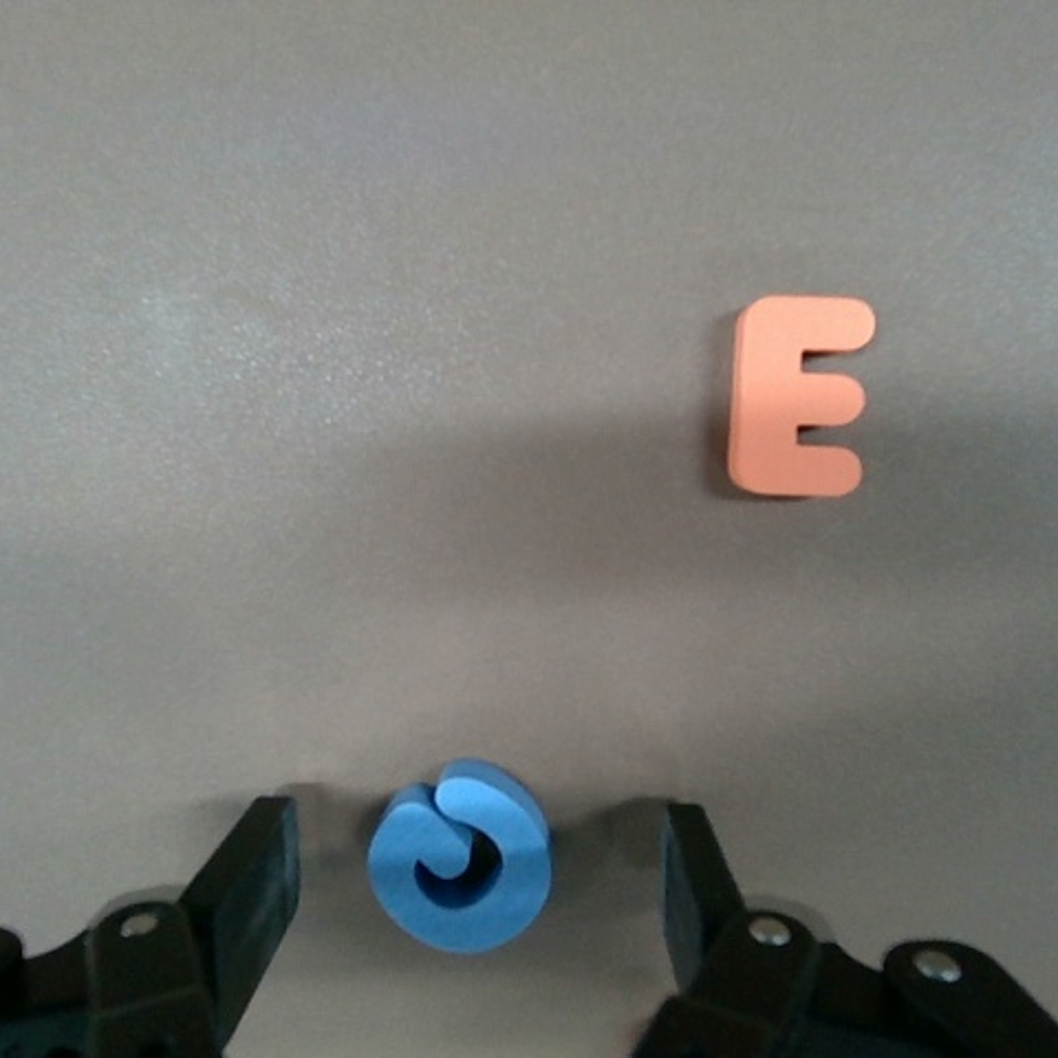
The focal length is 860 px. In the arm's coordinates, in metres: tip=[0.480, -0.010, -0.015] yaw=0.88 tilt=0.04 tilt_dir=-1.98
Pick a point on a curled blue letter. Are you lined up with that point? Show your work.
Curled blue letter: at (459, 854)
Spot straight below the gripper: (477, 861)
Offset right in the picture ≈ -0.002 m
Offset up in the picture ≈ 0.009 m
Picture right, in the arm's axes = (cos(yaw), sin(yaw)) = (cos(0.88), sin(0.88)) = (0.637, 0.771)
Picture up, in the arm's axes = (-sin(yaw), cos(yaw)) = (-0.771, 0.637)
Move = offset right * picture right + offset up * picture up = -0.002 * (0.637, 0.771) + 0.009 * (-0.771, 0.637) = (-0.008, 0.004) m
Goal = tip + move = (0.480, -0.010) + (-0.008, 0.004) = (0.472, -0.006) m
Distance to move = sqrt((-0.008)^2 + 0.004^2) = 0.009 m
Lined up (within 0.02 m)? 0.009 < 0.02, so yes
